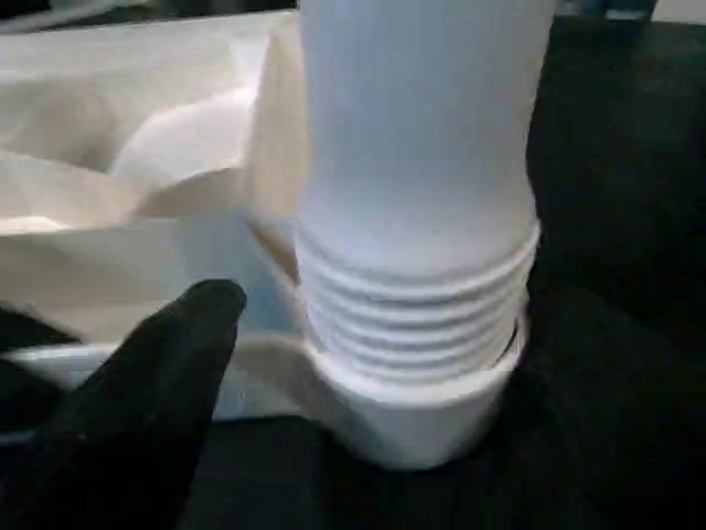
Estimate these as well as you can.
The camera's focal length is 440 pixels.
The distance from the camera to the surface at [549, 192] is 19.9 cm.
